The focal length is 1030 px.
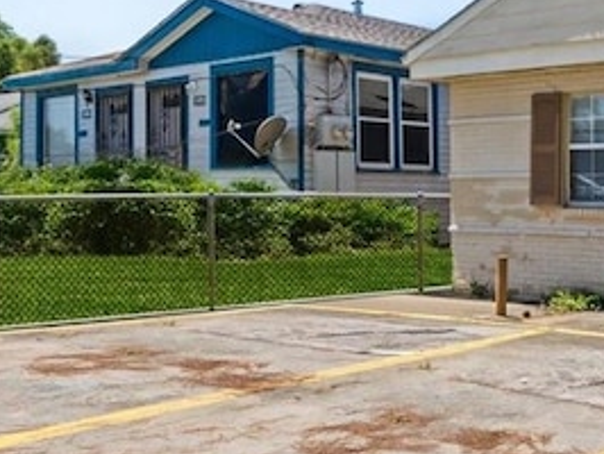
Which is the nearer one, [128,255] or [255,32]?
[128,255]

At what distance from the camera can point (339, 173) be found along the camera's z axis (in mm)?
19197

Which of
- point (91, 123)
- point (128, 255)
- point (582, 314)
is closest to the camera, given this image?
point (582, 314)

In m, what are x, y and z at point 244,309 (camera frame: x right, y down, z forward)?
(-0.64, 0.95, 12.04)

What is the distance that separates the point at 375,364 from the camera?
8.09 m

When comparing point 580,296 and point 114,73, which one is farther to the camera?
point 114,73

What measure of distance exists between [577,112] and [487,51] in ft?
4.48

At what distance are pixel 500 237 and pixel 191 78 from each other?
990cm

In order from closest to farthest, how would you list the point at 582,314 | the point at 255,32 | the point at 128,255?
the point at 582,314
the point at 128,255
the point at 255,32

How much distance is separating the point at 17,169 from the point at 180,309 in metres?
13.4

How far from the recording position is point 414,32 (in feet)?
74.6

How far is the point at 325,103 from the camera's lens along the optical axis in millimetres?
18860

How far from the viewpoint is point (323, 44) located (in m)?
18.5

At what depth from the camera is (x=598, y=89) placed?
38.6ft

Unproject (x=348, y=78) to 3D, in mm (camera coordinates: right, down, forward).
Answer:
(874, -2774, 19227)

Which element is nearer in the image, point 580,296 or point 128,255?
point 580,296

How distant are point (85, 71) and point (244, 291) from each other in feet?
37.5

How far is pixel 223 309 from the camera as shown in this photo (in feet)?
39.2

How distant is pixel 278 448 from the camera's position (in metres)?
5.60

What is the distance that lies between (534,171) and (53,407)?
7.22m

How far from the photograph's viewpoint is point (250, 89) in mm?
19801

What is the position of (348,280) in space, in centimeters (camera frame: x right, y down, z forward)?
(66, 74, 1449)

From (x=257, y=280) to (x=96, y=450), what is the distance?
8606 mm
